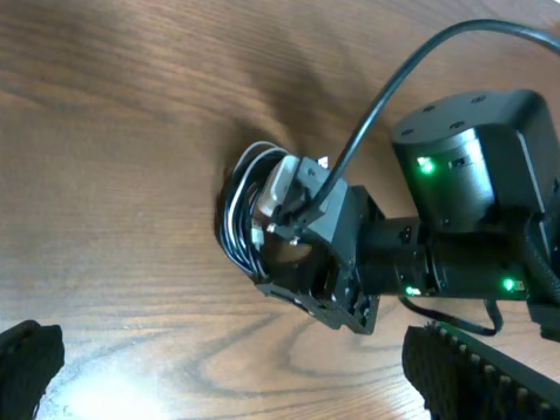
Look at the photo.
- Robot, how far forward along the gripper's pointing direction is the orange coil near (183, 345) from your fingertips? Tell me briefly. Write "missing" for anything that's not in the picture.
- missing
